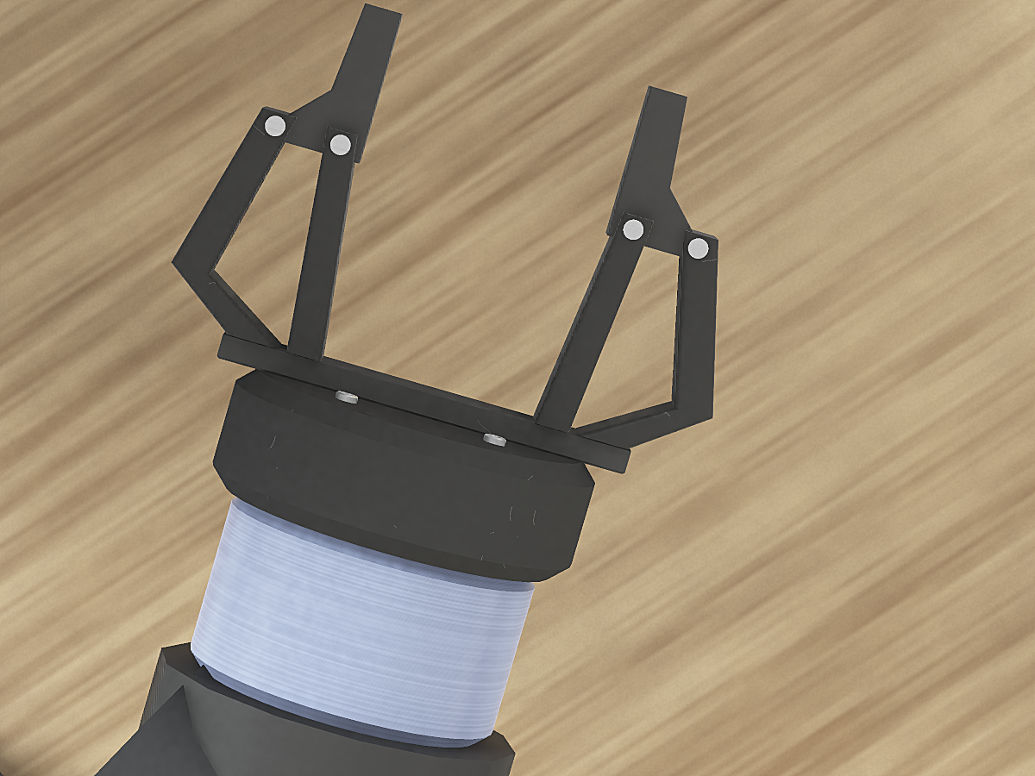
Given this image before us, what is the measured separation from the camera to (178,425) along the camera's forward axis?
3.906 feet

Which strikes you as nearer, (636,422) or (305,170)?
(636,422)

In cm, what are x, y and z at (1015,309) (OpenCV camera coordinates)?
(14.9, -2.3, 118.8)

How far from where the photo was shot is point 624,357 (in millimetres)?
1189

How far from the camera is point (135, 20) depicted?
1193mm

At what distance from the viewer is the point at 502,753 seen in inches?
35.11

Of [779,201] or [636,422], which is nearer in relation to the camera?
[636,422]

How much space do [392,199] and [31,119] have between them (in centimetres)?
11.1

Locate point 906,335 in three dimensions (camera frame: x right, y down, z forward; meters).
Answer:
(0.117, -0.016, 1.189)

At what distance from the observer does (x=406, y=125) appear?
119.1 cm

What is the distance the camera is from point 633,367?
1189 mm

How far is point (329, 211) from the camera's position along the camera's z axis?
0.878m

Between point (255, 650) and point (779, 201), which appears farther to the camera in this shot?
point (779, 201)

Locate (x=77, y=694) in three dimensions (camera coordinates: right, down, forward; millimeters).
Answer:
(-132, 92, 1189)

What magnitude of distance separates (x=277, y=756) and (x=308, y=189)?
1.186ft

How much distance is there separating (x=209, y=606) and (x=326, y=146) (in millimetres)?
106

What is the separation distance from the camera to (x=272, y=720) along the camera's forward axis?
2.815ft

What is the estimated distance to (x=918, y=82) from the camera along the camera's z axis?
46.85 inches

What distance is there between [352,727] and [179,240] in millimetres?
354

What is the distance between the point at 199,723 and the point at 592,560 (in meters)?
0.335

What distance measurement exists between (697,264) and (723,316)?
0.310m
